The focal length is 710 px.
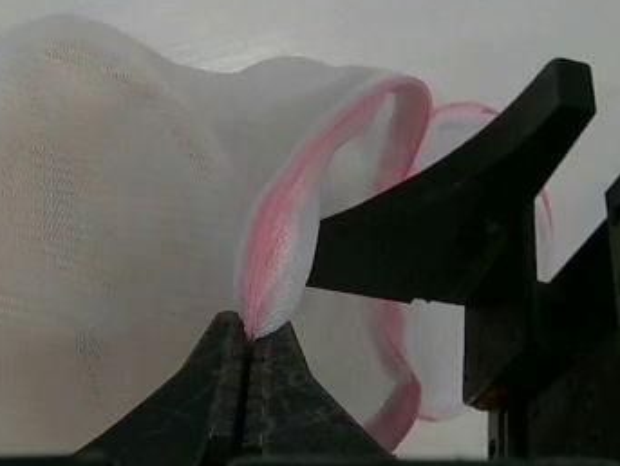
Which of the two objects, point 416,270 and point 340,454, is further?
point 416,270

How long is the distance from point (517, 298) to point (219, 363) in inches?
4.72

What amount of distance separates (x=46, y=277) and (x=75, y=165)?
1.20 inches

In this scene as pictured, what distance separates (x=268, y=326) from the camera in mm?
129

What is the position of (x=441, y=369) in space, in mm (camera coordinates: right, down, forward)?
(69, 72, 376)

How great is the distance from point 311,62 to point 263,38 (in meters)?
0.03

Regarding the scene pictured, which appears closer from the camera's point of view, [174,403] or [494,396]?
[174,403]

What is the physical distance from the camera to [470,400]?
0.742 ft

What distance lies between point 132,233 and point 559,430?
11.7cm

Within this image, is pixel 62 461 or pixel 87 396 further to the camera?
pixel 87 396

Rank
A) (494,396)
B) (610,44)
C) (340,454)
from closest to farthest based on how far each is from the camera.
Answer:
(340,454), (494,396), (610,44)

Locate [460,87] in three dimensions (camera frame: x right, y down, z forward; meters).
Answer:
(0.081, -0.079, 0.388)

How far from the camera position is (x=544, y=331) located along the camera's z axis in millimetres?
196

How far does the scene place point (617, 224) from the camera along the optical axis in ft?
0.57

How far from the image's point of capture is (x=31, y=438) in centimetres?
17.9

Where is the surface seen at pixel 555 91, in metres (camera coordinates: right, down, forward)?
(0.062, -0.036, 0.181)

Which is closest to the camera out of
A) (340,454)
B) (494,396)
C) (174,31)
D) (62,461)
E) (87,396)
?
(62,461)

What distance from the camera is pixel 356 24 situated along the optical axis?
0.36 metres

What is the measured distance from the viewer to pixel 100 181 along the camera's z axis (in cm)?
18.6

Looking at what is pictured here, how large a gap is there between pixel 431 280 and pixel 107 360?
0.11 metres

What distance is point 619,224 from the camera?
0.564 feet

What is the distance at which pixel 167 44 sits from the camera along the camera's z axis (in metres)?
0.31

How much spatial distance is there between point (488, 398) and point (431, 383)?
6.07 inches
